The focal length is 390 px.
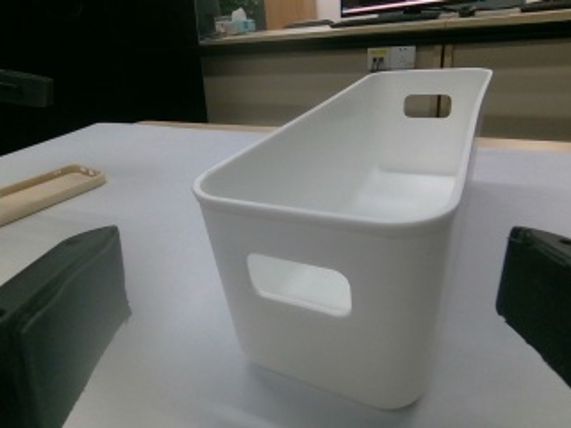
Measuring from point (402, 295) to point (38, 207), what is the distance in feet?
1.275

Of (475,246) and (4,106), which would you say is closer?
(475,246)

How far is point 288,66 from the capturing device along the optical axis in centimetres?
161.7

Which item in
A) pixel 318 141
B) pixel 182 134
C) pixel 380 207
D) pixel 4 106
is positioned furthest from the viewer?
pixel 4 106

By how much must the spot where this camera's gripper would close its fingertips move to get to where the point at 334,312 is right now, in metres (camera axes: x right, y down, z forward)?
(0.012, 0.030, 0.030)

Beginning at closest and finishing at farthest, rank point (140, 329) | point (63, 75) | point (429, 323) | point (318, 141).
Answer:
point (429, 323)
point (140, 329)
point (318, 141)
point (63, 75)

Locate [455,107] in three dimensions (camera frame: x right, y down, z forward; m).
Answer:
(0.146, -0.091, 0.335)

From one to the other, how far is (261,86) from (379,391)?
5.538 ft

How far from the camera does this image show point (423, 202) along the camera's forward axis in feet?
1.068

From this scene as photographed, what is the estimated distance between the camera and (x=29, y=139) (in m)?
1.367

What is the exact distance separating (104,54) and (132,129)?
1153mm

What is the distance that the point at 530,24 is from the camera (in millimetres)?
949

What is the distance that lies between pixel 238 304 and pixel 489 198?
0.253m

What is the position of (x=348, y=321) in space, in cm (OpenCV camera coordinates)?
(2.3, 3.9, 14.1)

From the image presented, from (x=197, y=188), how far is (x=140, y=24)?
61.46 inches

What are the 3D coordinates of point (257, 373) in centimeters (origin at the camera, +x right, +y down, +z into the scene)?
(-1.4, 7.8, 18.8)

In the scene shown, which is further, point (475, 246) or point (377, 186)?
point (377, 186)

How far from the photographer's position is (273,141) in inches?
7.96

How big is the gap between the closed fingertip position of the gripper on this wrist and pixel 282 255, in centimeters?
2.7

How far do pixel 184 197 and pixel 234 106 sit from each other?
5.012ft

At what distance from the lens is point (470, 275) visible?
0.244m

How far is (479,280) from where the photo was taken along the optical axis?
0.239 m

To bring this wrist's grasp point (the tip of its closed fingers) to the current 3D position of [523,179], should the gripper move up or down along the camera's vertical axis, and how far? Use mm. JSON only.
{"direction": "up", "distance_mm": 37}

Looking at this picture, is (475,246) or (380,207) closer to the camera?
(475,246)

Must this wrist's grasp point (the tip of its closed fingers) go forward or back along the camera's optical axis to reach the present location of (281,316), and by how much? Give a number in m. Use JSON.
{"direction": "forward", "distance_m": 0.045}

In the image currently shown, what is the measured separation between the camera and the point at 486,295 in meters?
0.228

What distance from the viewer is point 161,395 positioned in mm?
182
